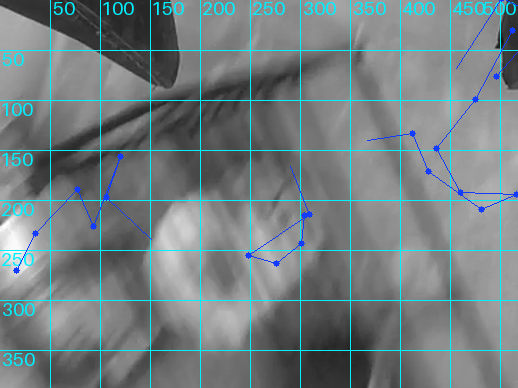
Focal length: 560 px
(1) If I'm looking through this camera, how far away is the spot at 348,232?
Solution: Around 47.6 cm
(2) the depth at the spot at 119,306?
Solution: Around 48.7 cm
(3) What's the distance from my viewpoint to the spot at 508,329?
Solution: Around 43.9 cm
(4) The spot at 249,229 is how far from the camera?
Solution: Around 39.1 cm
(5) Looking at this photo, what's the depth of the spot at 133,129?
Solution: Around 54.1 cm
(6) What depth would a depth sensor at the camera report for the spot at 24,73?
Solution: Around 56.9 cm
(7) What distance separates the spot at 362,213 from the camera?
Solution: Around 46.6 cm
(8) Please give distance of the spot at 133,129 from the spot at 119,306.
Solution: Around 16.2 cm
